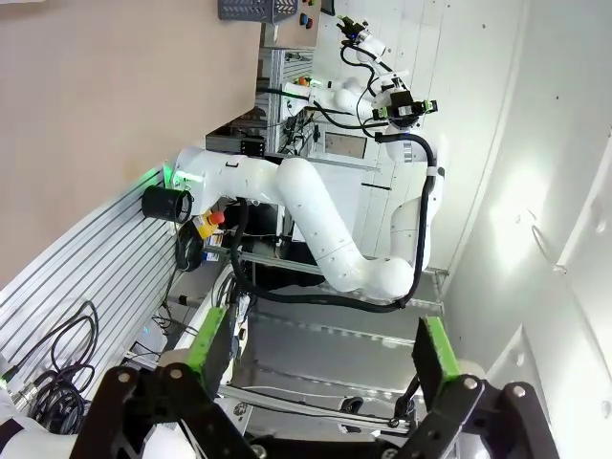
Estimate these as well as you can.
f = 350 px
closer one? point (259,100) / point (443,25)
point (259,100)
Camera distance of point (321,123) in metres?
about 2.71 m
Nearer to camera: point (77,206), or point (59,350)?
point (77,206)
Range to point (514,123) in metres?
about 3.06 m
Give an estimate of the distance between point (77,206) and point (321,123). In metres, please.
about 2.51 m
